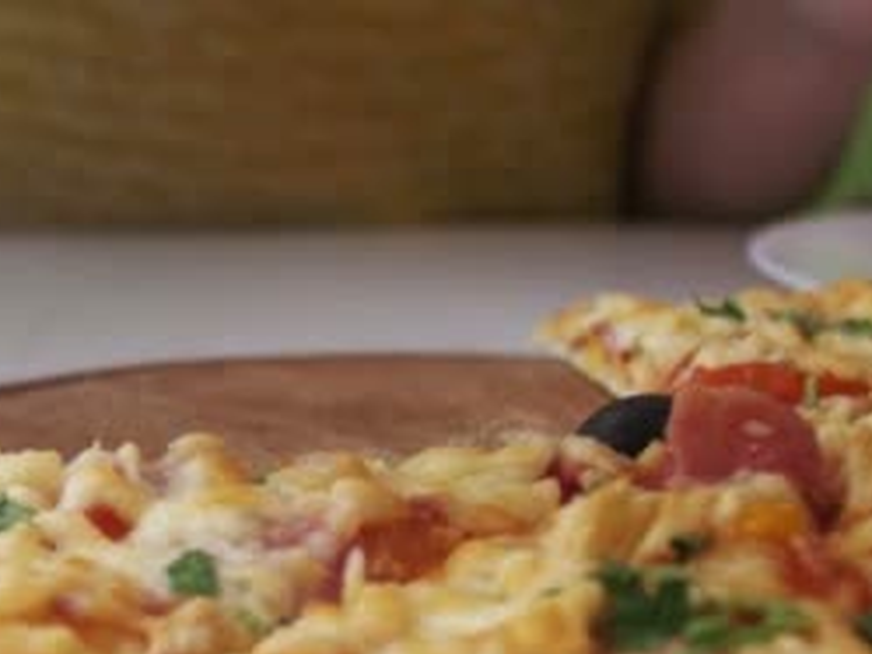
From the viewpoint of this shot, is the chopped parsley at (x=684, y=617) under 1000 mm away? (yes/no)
Yes.
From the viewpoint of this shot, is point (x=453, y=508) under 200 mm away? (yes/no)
No.
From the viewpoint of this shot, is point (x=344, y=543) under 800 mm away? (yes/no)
Yes.
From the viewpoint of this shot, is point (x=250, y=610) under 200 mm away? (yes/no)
No.
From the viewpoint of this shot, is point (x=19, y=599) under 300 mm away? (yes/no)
No.
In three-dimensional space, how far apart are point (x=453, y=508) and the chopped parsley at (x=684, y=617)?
61 mm.
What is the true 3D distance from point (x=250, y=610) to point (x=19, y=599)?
32 mm.
